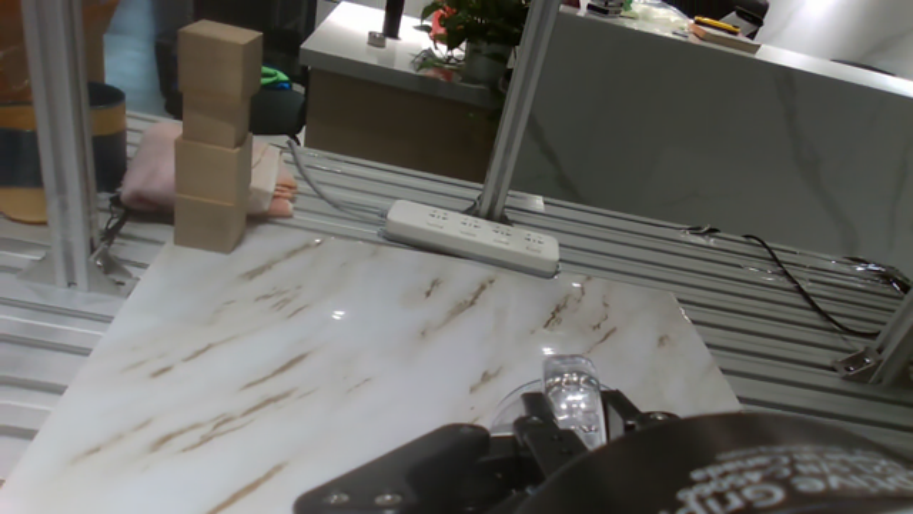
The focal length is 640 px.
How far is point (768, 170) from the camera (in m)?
1.962
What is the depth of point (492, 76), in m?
2.086
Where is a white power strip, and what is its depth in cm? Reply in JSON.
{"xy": [451, 233], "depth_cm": 80.1}
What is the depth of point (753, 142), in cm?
192.0
